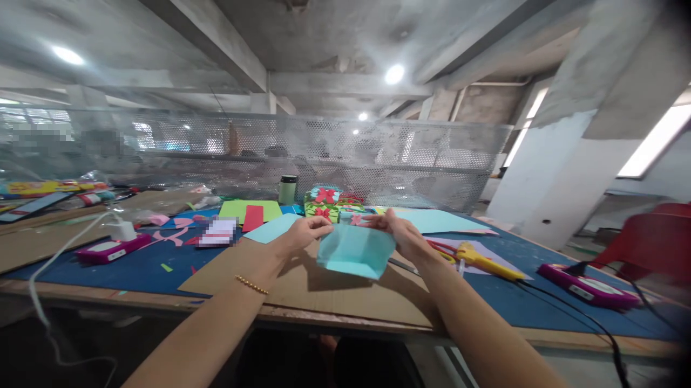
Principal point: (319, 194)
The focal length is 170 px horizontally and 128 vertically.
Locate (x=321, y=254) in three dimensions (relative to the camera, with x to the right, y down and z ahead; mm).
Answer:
(4, 156, 331)

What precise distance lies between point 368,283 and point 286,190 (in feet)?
1.749

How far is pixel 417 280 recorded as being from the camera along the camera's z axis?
13.06 inches

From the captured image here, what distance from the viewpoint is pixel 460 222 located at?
2.130ft

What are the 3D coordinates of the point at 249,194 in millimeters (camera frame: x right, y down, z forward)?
(-365, -8, 879)

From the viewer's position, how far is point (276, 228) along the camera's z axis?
20.88 inches

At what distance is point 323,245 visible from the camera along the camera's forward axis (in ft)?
1.121

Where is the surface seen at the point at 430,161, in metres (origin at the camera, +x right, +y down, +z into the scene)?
(0.477, -0.191, 0.722)

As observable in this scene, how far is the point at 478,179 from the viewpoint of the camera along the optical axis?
744 millimetres

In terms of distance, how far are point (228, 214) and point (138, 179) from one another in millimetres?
1108

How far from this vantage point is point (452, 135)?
2.177ft

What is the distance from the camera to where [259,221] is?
56.7 centimetres

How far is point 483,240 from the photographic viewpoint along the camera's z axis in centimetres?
54.0

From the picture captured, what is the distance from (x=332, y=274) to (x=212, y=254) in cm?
28.9

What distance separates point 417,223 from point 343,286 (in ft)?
1.562

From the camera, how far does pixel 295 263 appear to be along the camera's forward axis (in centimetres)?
36.4
